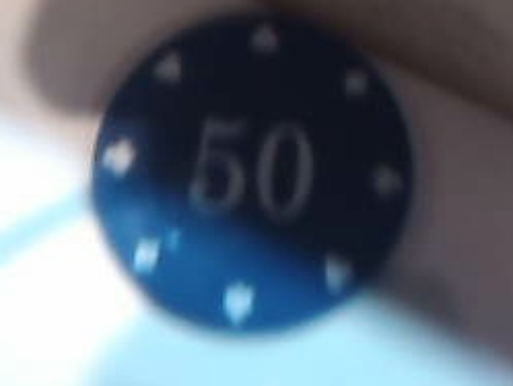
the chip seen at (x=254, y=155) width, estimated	0.04 meters
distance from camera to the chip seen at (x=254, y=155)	0.11 meters
